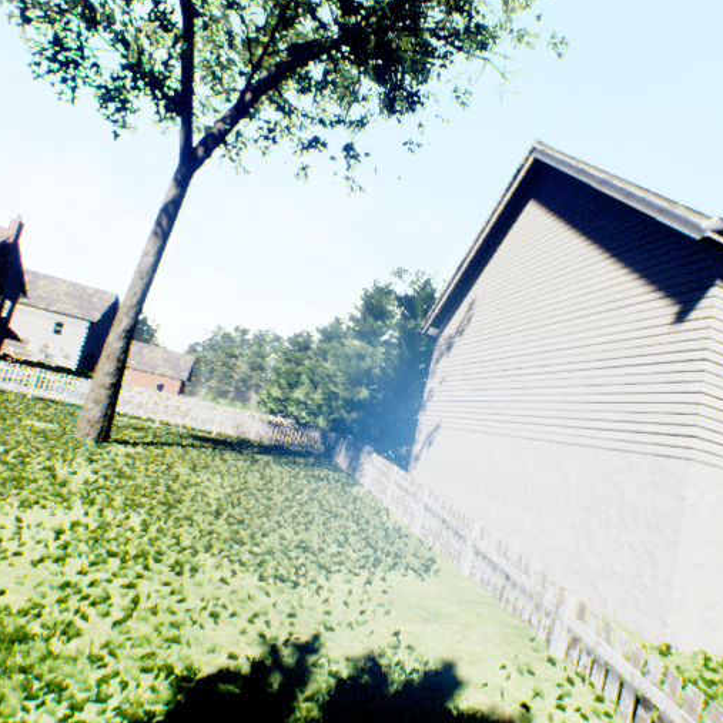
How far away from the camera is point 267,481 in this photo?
12514 mm

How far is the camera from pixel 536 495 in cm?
907

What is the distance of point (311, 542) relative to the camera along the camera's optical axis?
744cm

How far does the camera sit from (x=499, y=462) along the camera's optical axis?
34.9 feet

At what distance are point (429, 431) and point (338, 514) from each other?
5.73 metres

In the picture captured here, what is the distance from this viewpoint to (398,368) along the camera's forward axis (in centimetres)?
2773

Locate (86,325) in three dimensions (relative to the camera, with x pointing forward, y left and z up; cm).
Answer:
(5272, 2981, 371)

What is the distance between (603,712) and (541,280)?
9144 millimetres

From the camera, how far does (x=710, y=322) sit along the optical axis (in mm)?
6493

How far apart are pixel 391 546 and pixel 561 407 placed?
175 inches

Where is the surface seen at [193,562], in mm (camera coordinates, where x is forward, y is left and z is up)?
(5647, 2029, -2470)

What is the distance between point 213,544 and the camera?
20.8ft

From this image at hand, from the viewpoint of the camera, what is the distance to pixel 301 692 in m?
3.72

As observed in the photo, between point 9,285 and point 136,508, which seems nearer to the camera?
point 136,508

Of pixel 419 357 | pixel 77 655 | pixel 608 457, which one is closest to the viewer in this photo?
pixel 77 655

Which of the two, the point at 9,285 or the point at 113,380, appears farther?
the point at 9,285

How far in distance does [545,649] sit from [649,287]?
6187 millimetres

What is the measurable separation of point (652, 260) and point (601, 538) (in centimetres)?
498

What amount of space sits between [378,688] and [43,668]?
2601 millimetres

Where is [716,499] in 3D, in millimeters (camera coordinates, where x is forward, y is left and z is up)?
(6270, -5265, -2054)

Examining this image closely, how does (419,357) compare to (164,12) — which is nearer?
(164,12)

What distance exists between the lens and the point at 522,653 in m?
4.77

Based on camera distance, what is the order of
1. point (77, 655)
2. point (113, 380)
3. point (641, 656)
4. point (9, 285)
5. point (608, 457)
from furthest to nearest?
point (9, 285), point (113, 380), point (608, 457), point (641, 656), point (77, 655)
